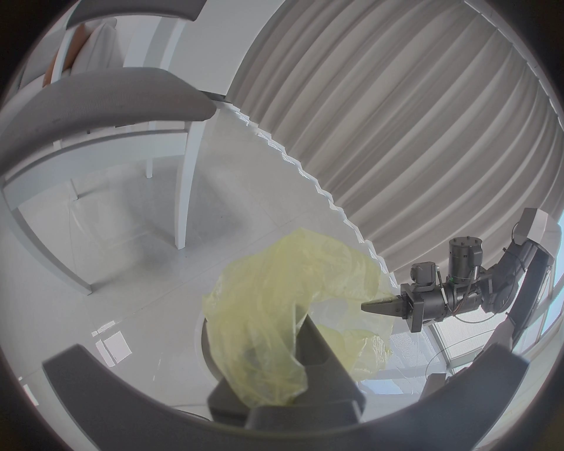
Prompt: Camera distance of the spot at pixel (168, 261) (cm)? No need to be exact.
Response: 42 cm.

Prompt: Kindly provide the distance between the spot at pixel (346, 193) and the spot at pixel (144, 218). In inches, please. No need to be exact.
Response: 51 in.

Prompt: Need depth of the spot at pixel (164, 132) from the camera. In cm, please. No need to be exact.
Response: 17 cm.

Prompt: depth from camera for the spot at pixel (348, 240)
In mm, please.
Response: 1108 mm.

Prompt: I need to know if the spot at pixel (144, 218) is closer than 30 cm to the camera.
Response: No.

